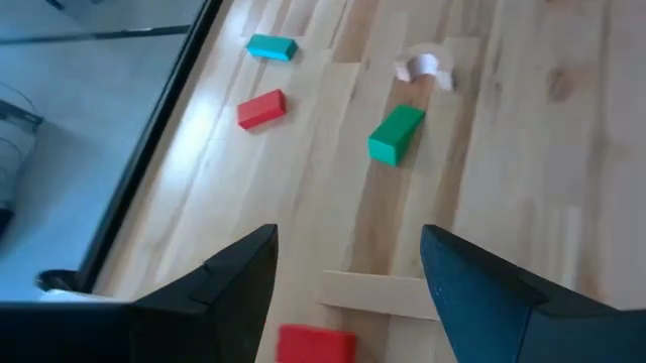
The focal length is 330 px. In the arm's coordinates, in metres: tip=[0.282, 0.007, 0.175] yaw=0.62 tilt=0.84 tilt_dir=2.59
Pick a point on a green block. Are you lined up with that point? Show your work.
Green block: pixel (395, 133)
Spot straight below the gripper: (429, 290)
Gap right in the image ≈ -0.012 m
Gap up in the image ≈ 0.143 m
Image right, in the arm's axes = (cos(yaw), sin(yaw)) = (cos(0.62), sin(0.62)) = (0.814, 0.581)
Image up, in the arm's axes = (-sin(yaw), cos(yaw)) = (-0.581, 0.814)
Move = gap right × image right + gap up × image up = -0.012 × (0.814, 0.581) + 0.143 × (-0.581, 0.814) = (-0.093, 0.109) m
Goal = tip + move = (0.282, 0.007) + (-0.093, 0.109) = (0.189, 0.116) m
Distance to move = √((-0.093)² + 0.109²) = 0.143 m
Lined up (within 0.02 m)? 0.143 ≥ 0.02, so no
